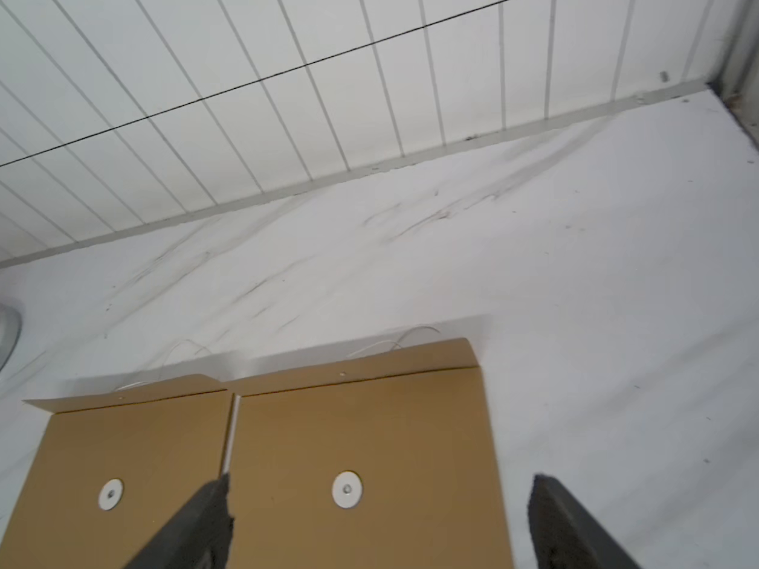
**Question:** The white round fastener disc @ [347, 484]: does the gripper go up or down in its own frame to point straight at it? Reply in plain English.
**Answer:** For pointing at the white round fastener disc @ [347, 484], the required vertical shift in the gripper's own frame is down.

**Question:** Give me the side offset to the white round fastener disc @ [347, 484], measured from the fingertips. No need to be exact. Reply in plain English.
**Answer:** The lateral offset of the white round fastener disc @ [347, 484] from the gripper fingertips is 3 centimeters to the left.

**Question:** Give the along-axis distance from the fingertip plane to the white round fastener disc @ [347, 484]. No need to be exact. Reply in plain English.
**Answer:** The approach-axis offset between the TCP and the white round fastener disc @ [347, 484] is 17 centimeters.

